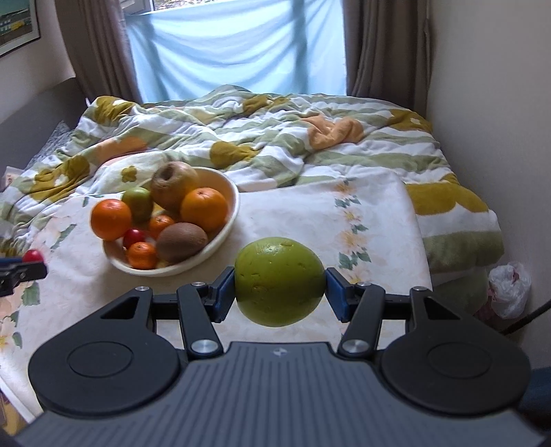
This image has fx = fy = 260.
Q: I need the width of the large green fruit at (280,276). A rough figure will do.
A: 2in
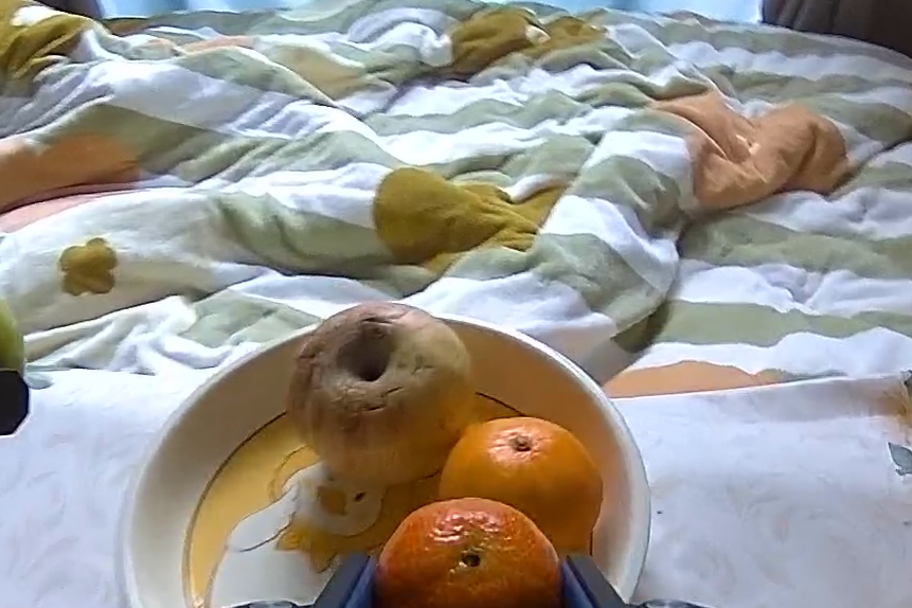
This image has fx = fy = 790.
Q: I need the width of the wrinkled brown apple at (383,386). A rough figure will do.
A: 3in
